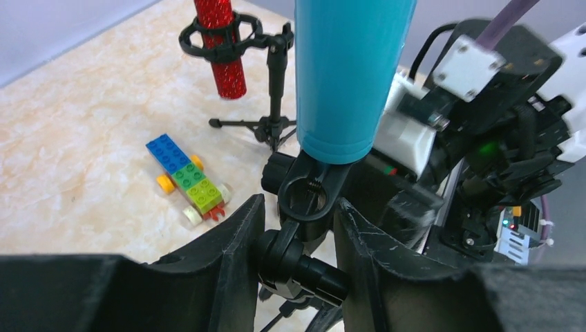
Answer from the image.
Q: How far from the small multicoloured block toy @ <184, 178> is the cyan microphone @ <352, 69>? In inches, please. Format: JSON
A: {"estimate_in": 13.2}
Q: Who is nearer to the camera, the small multicoloured block toy @ <184, 178> or the cyan microphone @ <352, 69>? Format: JSON
A: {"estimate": "cyan microphone"}
Q: The red microphone @ <229, 78>: less than 6 inches from camera? Format: JSON
A: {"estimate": false}
Q: What is the distance between the camera and the spot at pixel <65, 88>? In inches, please. Format: JSON
A: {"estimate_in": 19.9}
